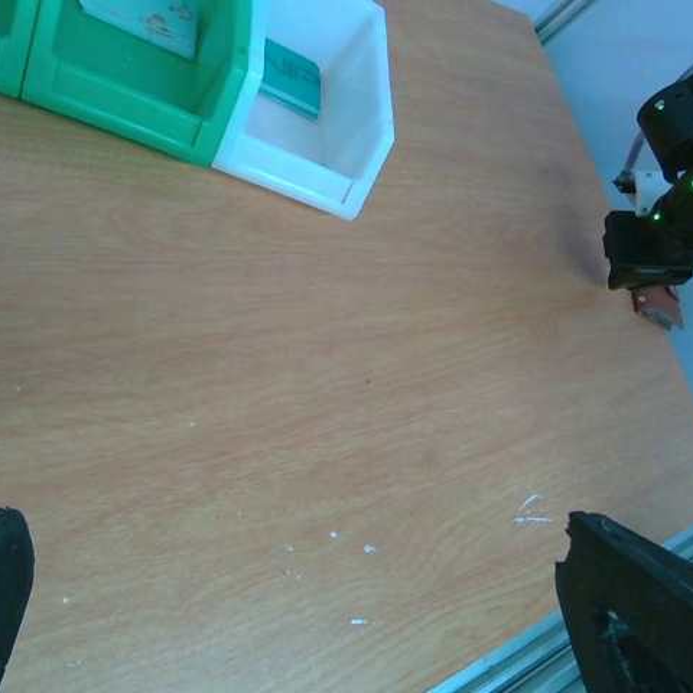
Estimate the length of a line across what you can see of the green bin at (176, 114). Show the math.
Real size ≈ 12.3 cm
Opposite edges: (32, 43), (241, 85)
Size in the image = √((241 - 32)² + (85 - 43)²) = 213 px
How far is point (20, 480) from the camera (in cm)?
28.6
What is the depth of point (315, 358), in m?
0.408
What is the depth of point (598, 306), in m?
0.635
